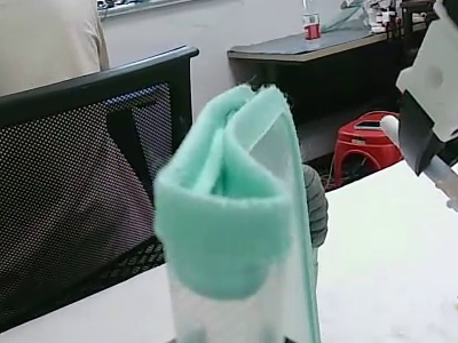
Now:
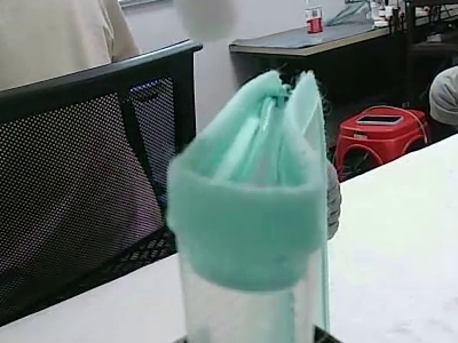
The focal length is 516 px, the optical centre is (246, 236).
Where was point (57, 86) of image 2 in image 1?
[56, 92]
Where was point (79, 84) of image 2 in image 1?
[77, 90]
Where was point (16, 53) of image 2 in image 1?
[14, 59]
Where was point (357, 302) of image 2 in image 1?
[355, 307]
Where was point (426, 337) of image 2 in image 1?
[423, 342]
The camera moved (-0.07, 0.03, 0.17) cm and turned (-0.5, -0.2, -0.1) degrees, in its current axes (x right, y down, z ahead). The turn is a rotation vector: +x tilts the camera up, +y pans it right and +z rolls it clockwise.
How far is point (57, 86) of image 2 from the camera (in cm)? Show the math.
Same point in image 1: (56, 92)
Lens distortion: small
With the camera's turn undone = (56, 92) rotated by (0.5, 0.2, 0.1) degrees = (58, 87)
Disparity in x = 58 - 57 = 1 px, too small to triangulate
Estimated depth: about 59.8 cm
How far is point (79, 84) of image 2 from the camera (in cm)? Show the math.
Same point in image 1: (77, 90)
Lens distortion: small
With the camera's turn undone = (77, 90) rotated by (0.5, 0.2, 0.1) degrees = (79, 85)
Disparity in y = 85 - 84 = 1 px, too small to triangulate
Estimated depth: about 61.4 cm
